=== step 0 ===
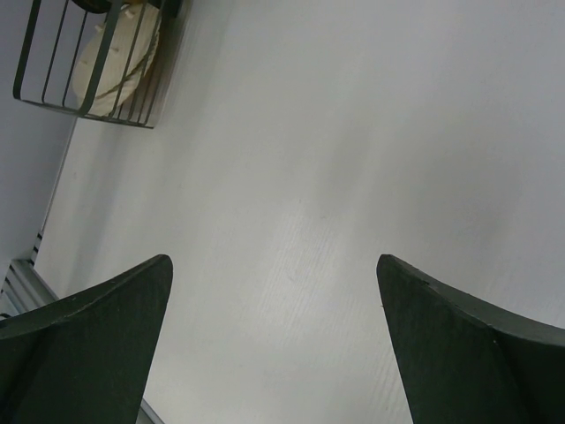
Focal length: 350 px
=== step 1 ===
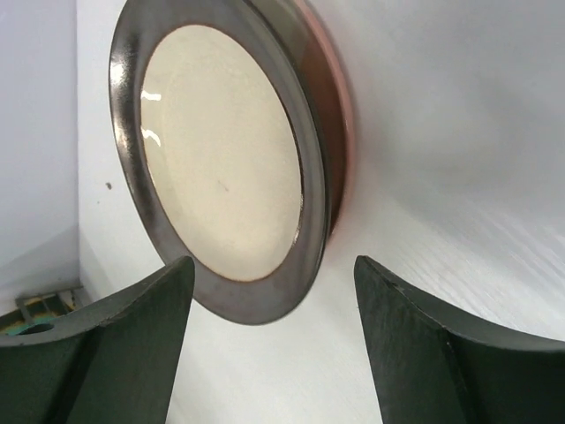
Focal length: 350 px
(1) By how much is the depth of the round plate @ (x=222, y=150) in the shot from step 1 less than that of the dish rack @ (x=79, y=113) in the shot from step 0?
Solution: 16.2 centimetres
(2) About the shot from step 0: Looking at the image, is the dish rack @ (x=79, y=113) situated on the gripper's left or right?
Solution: Left
